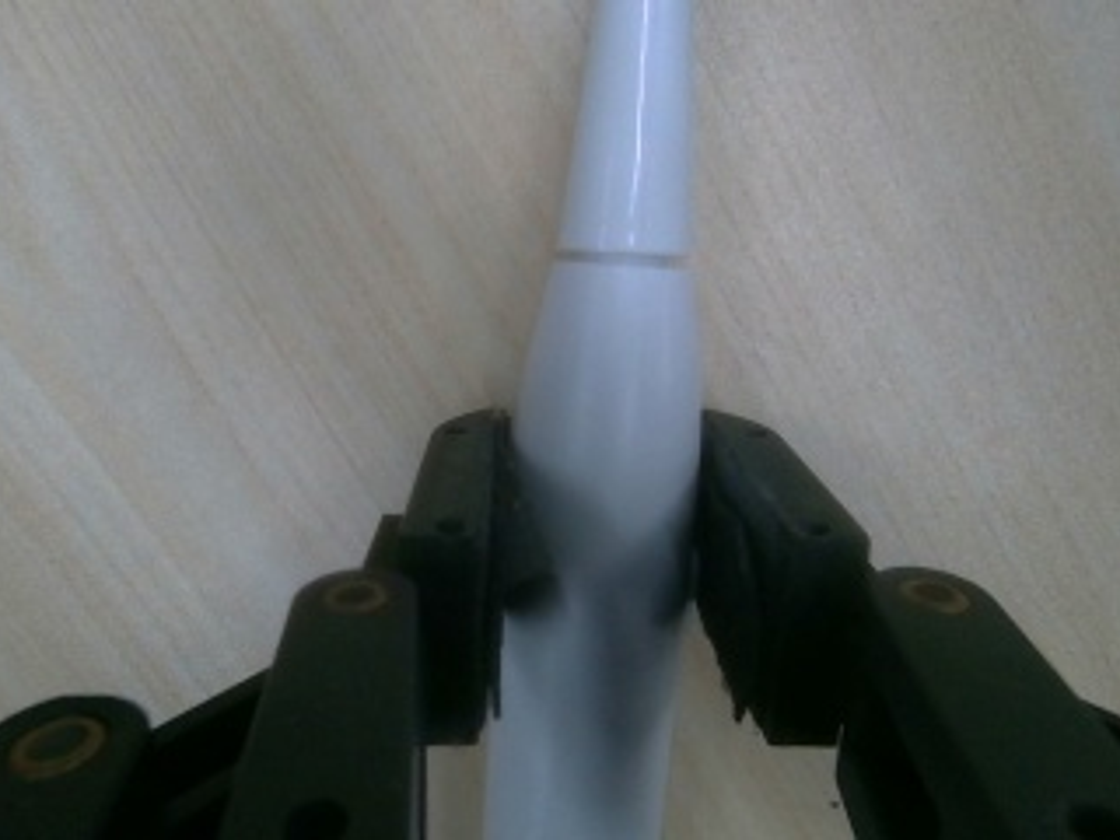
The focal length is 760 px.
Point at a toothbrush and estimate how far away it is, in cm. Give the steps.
Position in the image: (607, 397)
Edges: (517, 414), (699, 428)
Size in pixels = √((699 - 517)² + (428 - 414)²) = 183 px
Actual size ≈ 2.1 cm
Depth = focal length × actual size / size in pixels = 760 × 2.1 / 183 = 8.7 cm
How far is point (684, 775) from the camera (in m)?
0.132
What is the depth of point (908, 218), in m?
0.105
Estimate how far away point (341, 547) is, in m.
0.120
